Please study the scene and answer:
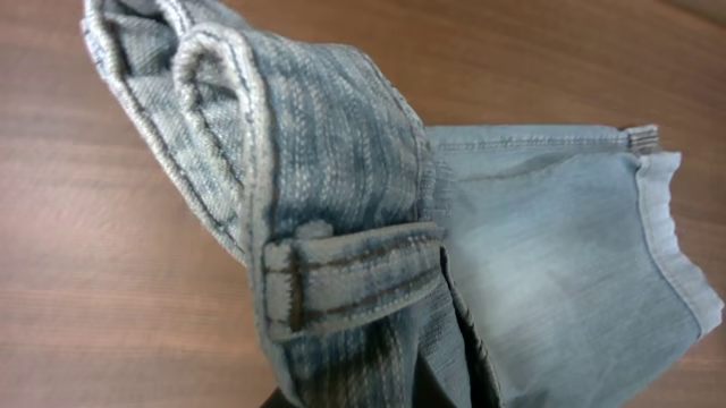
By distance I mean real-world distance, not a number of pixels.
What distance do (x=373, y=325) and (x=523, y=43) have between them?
34.9 cm

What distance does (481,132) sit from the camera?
309 mm

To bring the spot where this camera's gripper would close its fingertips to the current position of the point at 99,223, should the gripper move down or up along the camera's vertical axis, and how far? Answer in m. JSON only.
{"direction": "up", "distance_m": 0.022}

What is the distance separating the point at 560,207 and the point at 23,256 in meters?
0.386

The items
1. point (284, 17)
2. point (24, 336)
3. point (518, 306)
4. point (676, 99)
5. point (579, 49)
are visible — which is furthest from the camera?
point (676, 99)

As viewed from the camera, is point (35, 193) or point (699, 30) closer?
point (35, 193)

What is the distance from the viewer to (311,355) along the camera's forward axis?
0.063 metres

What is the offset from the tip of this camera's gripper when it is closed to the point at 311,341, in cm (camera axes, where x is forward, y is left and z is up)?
(-3.1, 0.8, 1.0)

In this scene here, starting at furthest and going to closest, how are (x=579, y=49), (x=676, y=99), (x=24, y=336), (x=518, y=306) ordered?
(x=676, y=99) > (x=579, y=49) > (x=518, y=306) > (x=24, y=336)

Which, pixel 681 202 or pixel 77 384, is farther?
pixel 681 202

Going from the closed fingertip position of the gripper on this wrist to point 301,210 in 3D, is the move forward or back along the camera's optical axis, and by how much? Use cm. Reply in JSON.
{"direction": "back", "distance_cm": 2.8}

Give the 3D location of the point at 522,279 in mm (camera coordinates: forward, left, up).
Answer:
(303, -131, -61)

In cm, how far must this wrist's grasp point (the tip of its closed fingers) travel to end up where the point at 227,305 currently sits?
17.7

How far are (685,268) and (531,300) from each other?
192 mm

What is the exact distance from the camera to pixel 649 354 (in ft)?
1.100

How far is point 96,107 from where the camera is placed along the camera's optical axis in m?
0.233

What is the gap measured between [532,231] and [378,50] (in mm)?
196

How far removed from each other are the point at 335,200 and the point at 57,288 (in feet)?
0.774

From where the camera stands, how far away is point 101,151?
0.231 metres

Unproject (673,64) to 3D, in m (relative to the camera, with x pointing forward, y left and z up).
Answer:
(0.395, -0.335, 0.153)

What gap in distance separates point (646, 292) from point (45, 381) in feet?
1.535

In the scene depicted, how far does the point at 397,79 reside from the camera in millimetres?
296

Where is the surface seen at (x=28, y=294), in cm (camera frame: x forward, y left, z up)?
(21.3, 19.6, -5.2)

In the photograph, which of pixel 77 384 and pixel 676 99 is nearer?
pixel 77 384

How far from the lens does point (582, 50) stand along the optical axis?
0.358 metres

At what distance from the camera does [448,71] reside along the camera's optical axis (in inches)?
12.23

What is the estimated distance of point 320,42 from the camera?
280mm
